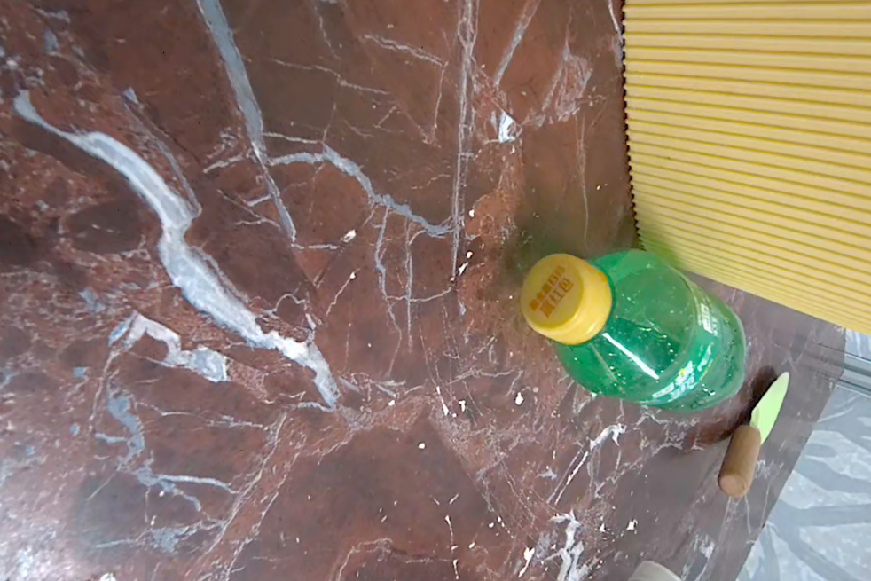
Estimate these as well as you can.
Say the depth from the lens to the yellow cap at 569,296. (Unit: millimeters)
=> About 219 millimeters from the camera.
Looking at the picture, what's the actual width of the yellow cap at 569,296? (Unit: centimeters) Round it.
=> I'd put it at 3 centimeters.
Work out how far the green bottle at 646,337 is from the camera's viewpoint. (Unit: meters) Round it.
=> Around 0.23 meters.
